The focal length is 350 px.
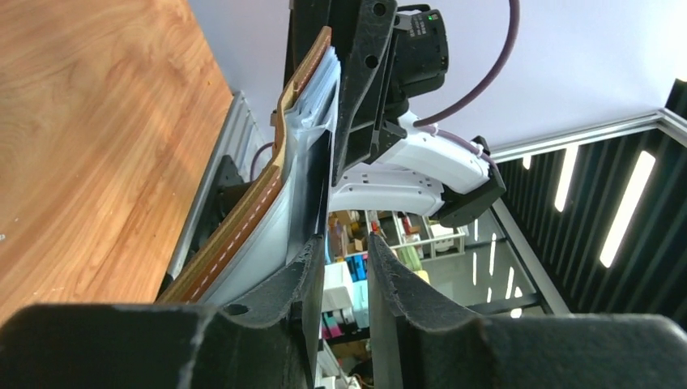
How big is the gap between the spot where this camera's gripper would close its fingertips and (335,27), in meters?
0.14

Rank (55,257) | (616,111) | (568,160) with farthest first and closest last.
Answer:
(568,160)
(616,111)
(55,257)

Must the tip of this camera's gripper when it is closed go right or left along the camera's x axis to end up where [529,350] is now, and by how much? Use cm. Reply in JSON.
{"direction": "right", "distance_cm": 1.8}

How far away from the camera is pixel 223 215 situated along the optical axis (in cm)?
48.1

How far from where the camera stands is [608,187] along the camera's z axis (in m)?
3.04

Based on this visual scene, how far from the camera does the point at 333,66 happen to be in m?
0.15

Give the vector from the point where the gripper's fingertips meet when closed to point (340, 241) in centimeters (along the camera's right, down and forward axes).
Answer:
(-11.4, 52.9, 420.5)

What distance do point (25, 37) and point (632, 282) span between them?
3.95 meters

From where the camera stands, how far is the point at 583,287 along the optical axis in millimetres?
3652

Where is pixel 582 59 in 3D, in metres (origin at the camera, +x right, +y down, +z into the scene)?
(0.482, -0.287, 0.719)

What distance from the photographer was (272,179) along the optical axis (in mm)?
101

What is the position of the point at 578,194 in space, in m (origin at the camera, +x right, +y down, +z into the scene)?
(2.267, -0.029, 3.448)

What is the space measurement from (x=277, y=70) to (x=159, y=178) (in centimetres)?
38.1

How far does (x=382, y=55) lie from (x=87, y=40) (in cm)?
28.6

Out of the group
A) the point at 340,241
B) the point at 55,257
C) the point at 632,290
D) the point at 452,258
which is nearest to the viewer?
the point at 55,257

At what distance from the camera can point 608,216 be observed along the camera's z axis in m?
3.12

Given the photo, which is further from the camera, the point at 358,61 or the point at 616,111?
the point at 616,111

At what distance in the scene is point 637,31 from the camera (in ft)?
2.25

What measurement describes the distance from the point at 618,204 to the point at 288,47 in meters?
3.61

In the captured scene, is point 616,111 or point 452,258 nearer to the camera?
point 616,111

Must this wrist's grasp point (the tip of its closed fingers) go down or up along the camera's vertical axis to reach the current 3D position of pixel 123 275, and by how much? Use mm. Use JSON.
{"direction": "down", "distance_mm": 49}

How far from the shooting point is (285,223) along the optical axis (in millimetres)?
112

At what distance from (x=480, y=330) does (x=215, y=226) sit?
1.556 feet

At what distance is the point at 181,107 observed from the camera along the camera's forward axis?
0.46 metres

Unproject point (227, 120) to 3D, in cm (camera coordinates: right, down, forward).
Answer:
(-21.6, -13.6, 61.4)

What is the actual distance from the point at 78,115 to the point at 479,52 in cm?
66.7

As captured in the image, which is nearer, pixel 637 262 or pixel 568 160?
pixel 637 262
